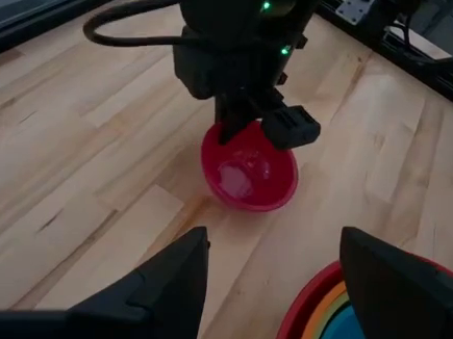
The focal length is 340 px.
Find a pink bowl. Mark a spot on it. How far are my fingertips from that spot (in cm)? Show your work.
Where the fingertips would meet: pixel (280, 245), depth: about 11.0 cm
Pink bowl: pixel (250, 171), depth: about 40.3 cm
Forward = object depth - fingertip depth = 40.3 - 11.0 = 29.3 cm
Right of the fingertips: about -0.9 cm
Down from the fingertips: about -3.8 cm
Straight-line distance = sqrt(forward^2 + right^2 + down^2) = sqrt(29.3^2 + (-0.9)^2 + (-3.8)^2) = 29.6 cm
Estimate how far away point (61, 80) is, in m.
0.408
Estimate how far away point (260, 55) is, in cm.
29.5
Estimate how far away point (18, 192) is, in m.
0.325
